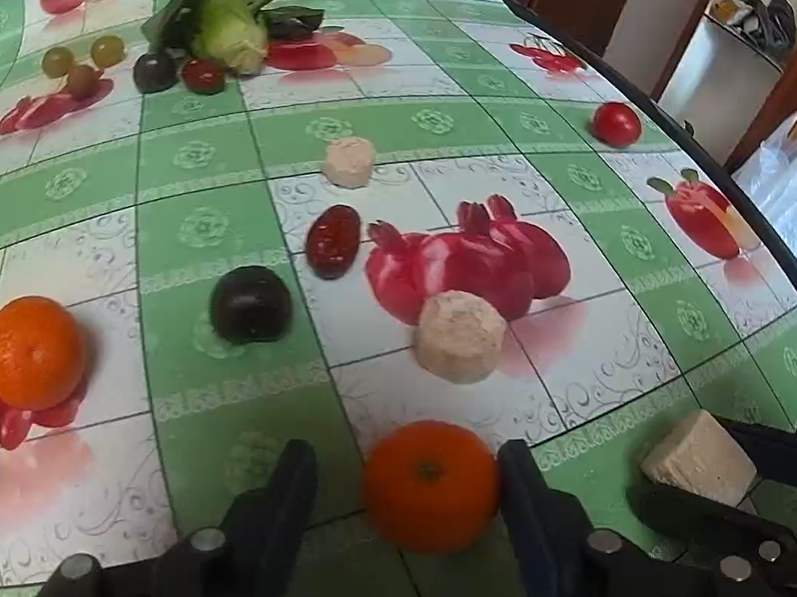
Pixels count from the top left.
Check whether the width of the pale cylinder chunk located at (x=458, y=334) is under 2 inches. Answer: Yes.
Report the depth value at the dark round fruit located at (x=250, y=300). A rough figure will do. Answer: 5 inches.
